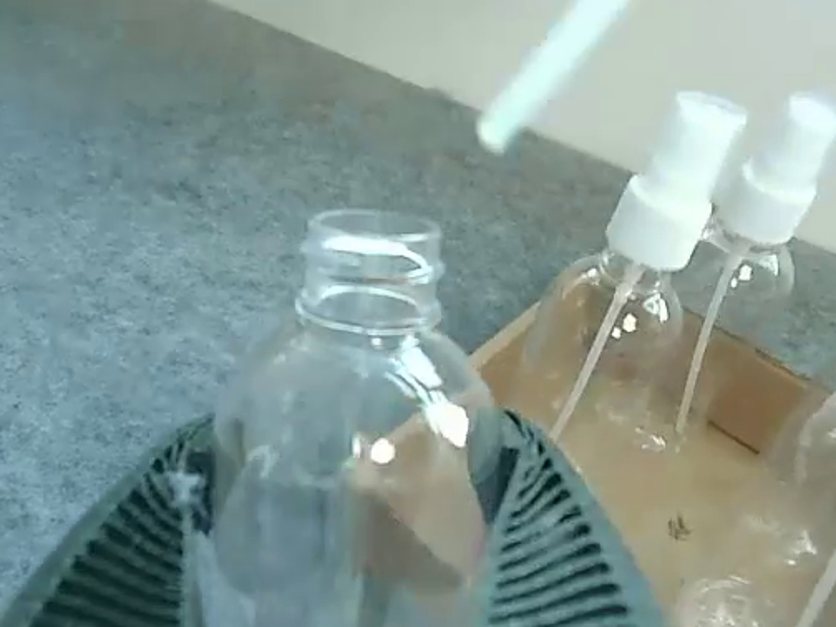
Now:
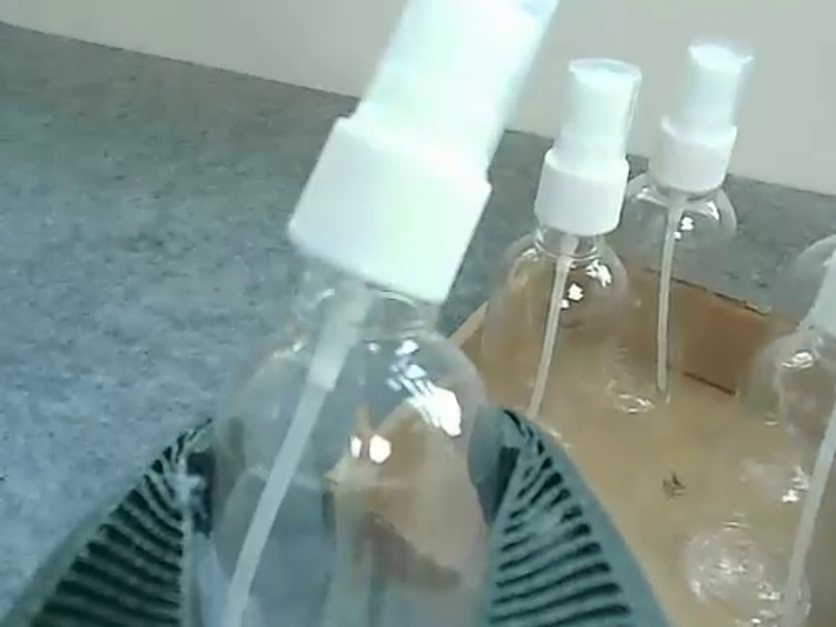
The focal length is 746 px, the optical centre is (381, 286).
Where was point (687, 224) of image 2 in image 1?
[745, 274]
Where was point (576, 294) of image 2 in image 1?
[630, 325]
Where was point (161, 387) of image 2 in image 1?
[184, 340]
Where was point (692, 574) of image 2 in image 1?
[686, 620]
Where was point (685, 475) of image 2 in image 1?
[692, 519]
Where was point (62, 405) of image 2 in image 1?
[82, 342]
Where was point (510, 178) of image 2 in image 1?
[554, 191]
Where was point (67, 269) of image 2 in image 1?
[102, 205]
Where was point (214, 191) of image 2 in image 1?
[258, 152]
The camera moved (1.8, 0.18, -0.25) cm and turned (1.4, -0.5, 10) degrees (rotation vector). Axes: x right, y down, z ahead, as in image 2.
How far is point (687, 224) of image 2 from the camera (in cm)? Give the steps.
In image 1: (745, 274)
Lens distortion: small
Corrected for the turn = (745, 274) rotated by (-1.4, 0.5, -10) degrees = (747, 228)
Shift in x = 747 - 687 = 60 px
Pixels from centre = 747 - 381 = 366 px
Depth = (focal length * move right - pixels from centre * move ahead) / shift = (746 * 1.8 - 366 * (-0.25)) / 60 = (1342.8 - (-91.5)) / 60 = 1434.3 / 60 = 23.9 cm
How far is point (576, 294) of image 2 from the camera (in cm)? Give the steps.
In image 1: (630, 325)
Lens distortion: small
Corrected for the turn = (630, 325) rotated by (-1.4, 0.5, -10) degrees = (642, 299)
Shift in x = 642 - 576 = 66 px
Pixels from centre = 642 - 381 = 261 px
Depth = (focal length * move right - pixels from centre * move ahead) / shift = (746 * 1.8 - 261 * (-0.25)) / 66 = (1342.8 - (-65.25)) / 66 = 1408.05 / 66 = 21.3 cm
